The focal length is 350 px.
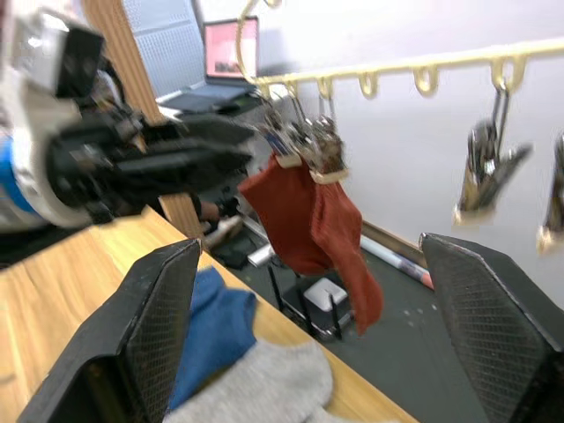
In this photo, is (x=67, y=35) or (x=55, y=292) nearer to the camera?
(x=67, y=35)

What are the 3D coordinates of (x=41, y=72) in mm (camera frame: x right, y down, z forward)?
(-122, -69, 173)

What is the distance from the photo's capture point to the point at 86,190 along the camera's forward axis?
18.9 centimetres

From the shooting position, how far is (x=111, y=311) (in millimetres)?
67

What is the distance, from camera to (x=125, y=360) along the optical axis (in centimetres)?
6.0

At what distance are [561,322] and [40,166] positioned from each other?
222 millimetres

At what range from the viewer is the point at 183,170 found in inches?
7.06

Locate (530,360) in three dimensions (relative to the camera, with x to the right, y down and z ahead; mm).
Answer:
(45, 28, 62)

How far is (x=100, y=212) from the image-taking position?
0.631ft

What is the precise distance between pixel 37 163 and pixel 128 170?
0.048 m

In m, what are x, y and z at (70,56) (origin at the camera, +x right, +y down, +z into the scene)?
(-0.107, -0.077, 0.172)

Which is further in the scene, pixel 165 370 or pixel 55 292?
pixel 55 292

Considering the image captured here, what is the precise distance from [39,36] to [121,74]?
422mm

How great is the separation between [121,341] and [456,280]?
0.077 m

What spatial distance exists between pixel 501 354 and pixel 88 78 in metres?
0.215

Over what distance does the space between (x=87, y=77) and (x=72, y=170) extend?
2.02 inches

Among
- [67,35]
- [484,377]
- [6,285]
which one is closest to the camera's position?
[484,377]

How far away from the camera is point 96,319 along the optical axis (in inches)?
2.57

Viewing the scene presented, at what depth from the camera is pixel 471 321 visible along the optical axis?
79 millimetres

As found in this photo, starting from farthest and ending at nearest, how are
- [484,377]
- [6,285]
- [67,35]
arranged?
[6,285] > [67,35] > [484,377]

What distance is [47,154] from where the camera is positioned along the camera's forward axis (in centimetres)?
18.6

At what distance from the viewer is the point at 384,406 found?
30.1cm

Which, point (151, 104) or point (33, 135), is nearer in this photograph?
point (33, 135)
